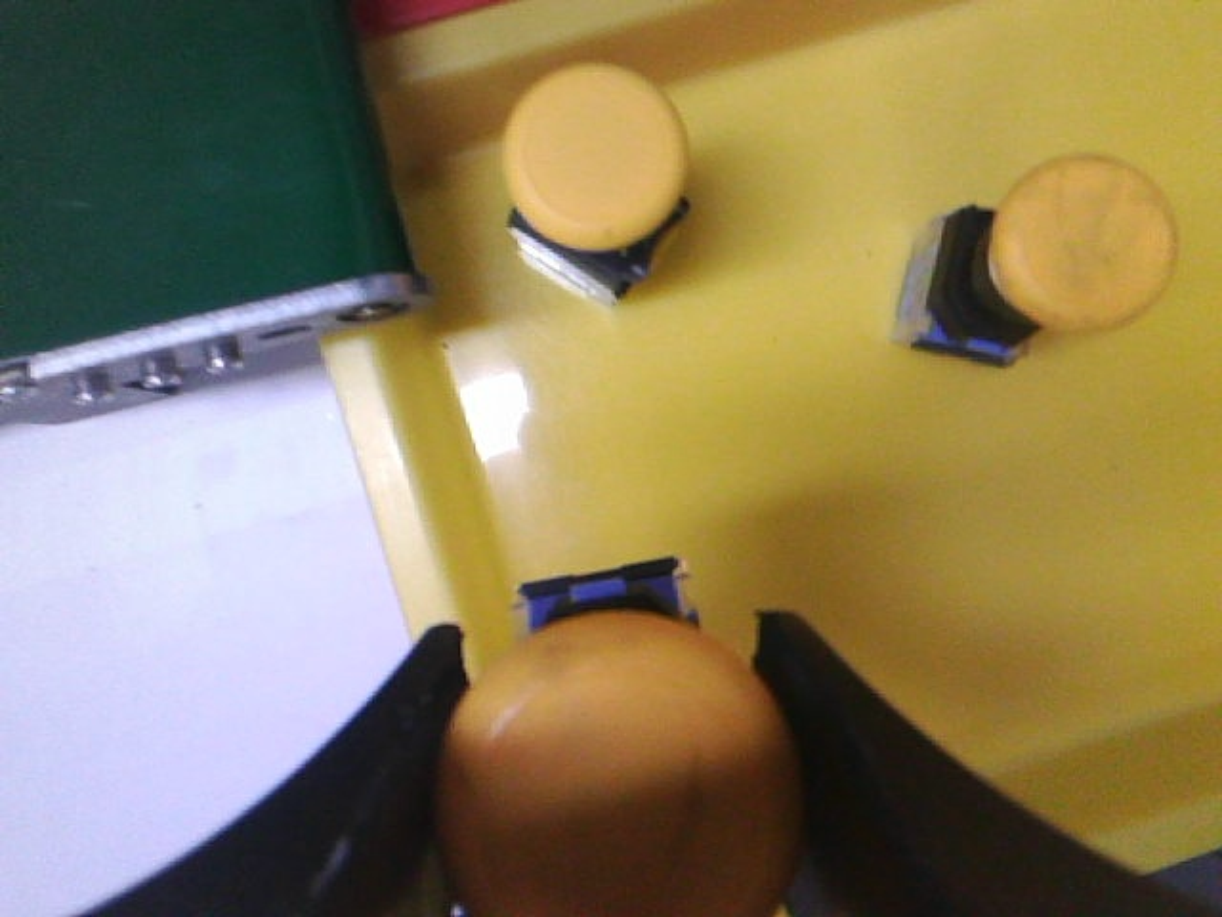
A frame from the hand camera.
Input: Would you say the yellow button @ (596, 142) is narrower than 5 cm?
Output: yes
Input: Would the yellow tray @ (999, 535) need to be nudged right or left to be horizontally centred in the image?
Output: left
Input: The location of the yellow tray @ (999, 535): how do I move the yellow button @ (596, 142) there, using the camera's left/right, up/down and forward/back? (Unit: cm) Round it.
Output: 11 to the right, then 9 down, then 8 forward
